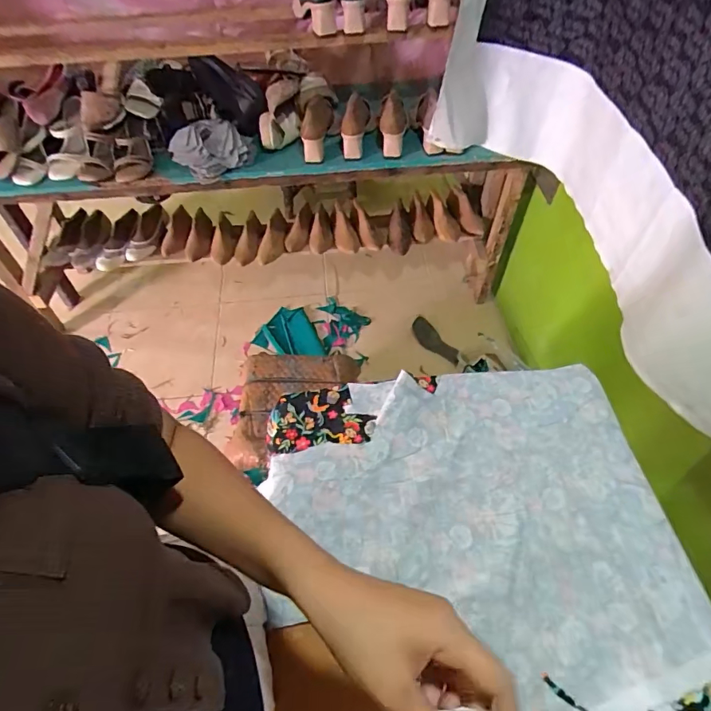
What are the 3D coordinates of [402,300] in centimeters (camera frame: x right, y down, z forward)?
(16.8, -19.9, 165.0)

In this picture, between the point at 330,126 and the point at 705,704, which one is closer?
the point at 705,704

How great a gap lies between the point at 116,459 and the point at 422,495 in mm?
389

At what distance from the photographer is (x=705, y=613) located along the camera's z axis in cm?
50.5

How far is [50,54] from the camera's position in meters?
1.04

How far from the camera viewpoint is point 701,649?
0.48 meters

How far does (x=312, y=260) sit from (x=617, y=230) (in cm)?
111.3

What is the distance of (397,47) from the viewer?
1380mm

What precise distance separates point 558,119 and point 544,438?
0.83 metres

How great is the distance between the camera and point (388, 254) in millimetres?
1794

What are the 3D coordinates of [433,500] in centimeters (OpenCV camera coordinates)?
(9.6, 17.9, 56.8)

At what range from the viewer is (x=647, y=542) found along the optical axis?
54.2cm

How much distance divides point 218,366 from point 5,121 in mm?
823

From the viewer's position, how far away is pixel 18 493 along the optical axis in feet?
0.67

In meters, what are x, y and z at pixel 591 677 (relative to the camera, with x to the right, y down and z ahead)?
(0.243, 0.330, 0.471)

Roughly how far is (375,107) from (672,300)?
859mm

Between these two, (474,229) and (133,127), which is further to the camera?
(474,229)

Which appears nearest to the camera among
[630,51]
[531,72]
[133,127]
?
[630,51]

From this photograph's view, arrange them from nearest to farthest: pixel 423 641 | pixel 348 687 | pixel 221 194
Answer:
pixel 423 641
pixel 348 687
pixel 221 194

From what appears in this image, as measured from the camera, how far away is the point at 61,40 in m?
1.05

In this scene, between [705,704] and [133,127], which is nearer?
[705,704]

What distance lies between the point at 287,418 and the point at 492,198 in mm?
1105

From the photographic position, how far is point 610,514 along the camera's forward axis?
0.56m
